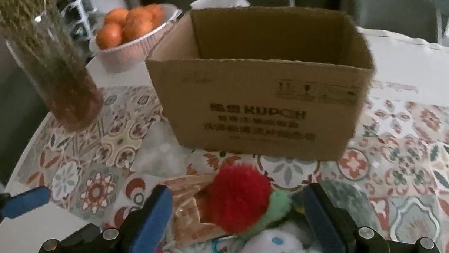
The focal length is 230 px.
If someone subtracted the length of the cardboard box seen at (277,81) from the length of the red fuzzy ball and got a negative number, did they make an error?
A) no
B) yes
A
Comparing the red fuzzy ball with the cardboard box seen at (277,81), is it an error to call the red fuzzy ball the larger one?
A) yes
B) no
A
